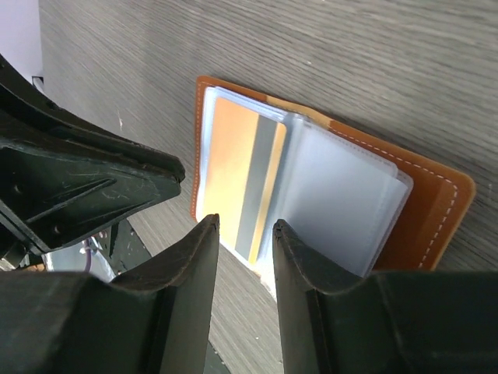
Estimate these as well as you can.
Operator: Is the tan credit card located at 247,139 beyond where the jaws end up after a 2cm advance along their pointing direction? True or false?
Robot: true
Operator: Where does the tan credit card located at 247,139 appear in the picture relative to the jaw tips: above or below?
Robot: above
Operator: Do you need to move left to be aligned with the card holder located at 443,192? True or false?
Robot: false
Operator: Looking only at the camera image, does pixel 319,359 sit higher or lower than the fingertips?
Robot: lower
